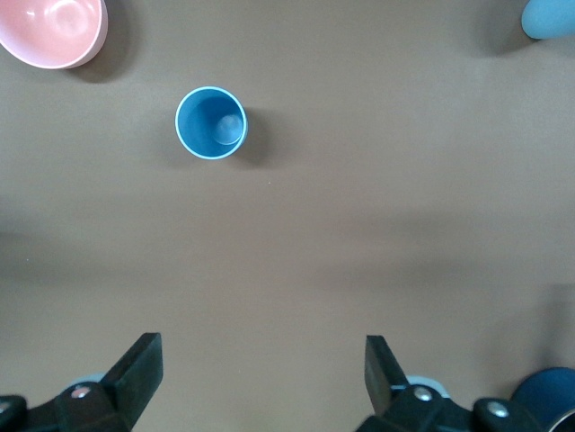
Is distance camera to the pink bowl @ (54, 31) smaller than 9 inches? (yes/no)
no
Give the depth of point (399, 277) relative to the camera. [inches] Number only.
21.1
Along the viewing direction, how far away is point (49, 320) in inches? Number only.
21.5
